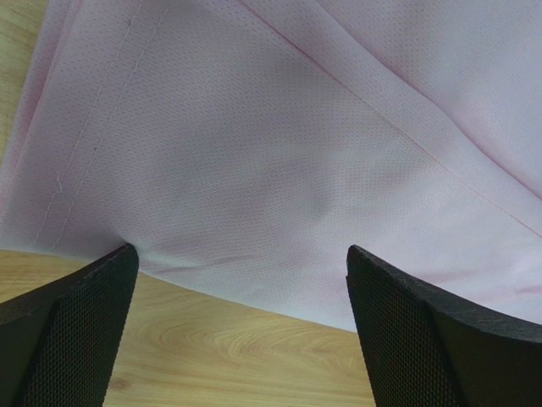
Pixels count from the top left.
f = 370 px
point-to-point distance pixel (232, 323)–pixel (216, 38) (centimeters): 14
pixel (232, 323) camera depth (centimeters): 20
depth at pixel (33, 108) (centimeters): 10
